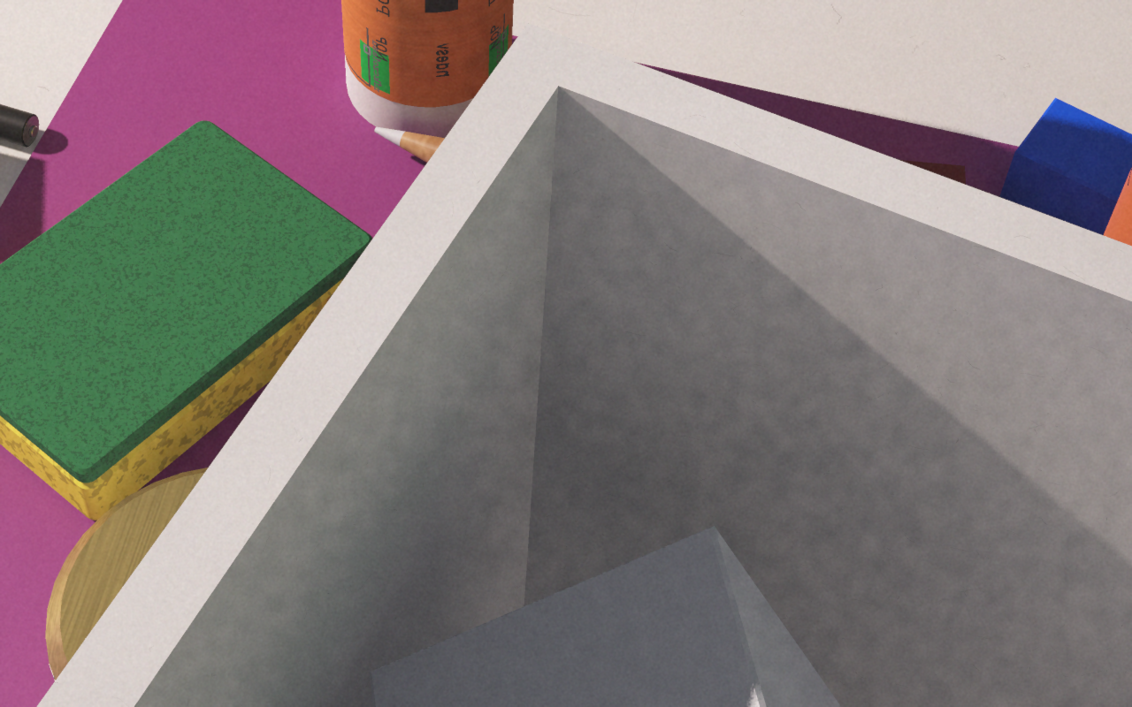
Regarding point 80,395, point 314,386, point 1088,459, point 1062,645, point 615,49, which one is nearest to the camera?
point 314,386

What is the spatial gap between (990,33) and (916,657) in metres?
0.317

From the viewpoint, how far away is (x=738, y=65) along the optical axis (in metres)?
0.636

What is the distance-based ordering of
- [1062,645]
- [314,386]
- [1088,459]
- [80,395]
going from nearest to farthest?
[314,386] < [1088,459] < [1062,645] < [80,395]

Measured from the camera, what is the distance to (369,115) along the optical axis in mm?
607

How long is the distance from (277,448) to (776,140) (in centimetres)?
9.7

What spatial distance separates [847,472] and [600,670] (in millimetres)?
75

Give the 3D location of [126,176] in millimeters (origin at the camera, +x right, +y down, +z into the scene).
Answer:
(-127, -51, 557)

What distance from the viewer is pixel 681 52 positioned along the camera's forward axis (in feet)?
2.094

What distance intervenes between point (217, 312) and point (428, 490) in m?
0.209

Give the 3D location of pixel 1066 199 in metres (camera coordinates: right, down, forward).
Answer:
(0.152, -0.047, 0.584)

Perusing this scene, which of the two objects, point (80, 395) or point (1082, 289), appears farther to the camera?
point (80, 395)

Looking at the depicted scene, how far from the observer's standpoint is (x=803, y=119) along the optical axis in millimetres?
620

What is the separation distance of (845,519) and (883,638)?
0.038 m

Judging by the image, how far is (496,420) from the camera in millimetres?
362

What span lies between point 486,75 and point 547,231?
0.848 ft

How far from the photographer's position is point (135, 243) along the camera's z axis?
543 millimetres

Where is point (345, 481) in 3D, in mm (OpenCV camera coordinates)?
(-33, 19, 291)

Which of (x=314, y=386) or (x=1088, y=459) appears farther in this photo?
(x=1088, y=459)

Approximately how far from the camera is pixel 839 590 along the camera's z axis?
38.9 centimetres

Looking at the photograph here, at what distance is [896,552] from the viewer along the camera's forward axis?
370mm

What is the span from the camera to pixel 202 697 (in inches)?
10.57
